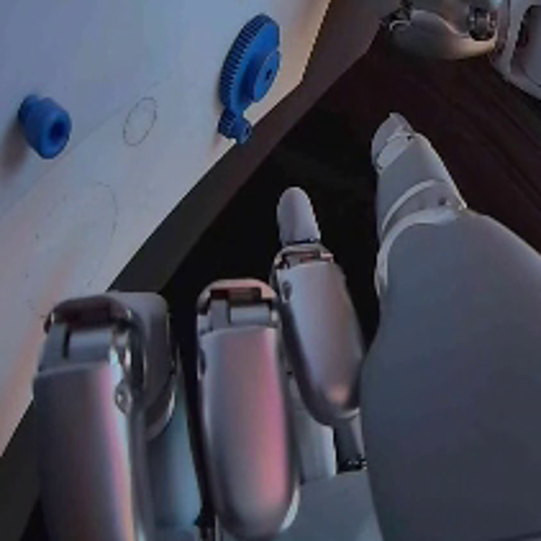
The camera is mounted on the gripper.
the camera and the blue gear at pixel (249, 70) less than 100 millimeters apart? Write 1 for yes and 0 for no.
0
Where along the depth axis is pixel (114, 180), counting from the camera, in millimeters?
179 millimeters
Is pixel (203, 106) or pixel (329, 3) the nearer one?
pixel (203, 106)
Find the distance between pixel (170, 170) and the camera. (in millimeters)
230 millimeters
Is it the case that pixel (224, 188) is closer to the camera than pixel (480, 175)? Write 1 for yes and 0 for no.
1
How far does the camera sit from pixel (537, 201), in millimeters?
1257 millimeters
